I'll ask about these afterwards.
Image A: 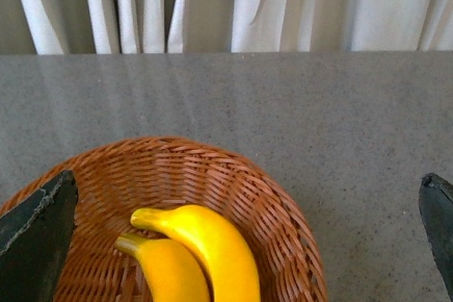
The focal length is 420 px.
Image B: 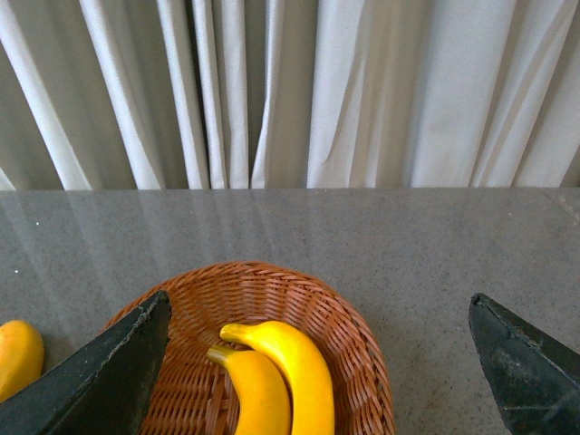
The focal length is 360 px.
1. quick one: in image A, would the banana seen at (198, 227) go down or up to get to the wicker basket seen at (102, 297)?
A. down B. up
A
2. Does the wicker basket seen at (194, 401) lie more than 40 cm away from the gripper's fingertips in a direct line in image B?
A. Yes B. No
B
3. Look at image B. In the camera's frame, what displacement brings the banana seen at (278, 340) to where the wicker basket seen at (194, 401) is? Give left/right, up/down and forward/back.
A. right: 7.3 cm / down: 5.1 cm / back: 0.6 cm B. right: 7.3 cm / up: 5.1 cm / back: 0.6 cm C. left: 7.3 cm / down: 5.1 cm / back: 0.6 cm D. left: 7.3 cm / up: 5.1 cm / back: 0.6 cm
C
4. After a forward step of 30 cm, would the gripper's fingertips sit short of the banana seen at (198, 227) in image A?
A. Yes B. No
B
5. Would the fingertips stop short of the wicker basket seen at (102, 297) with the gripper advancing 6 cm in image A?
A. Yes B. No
A
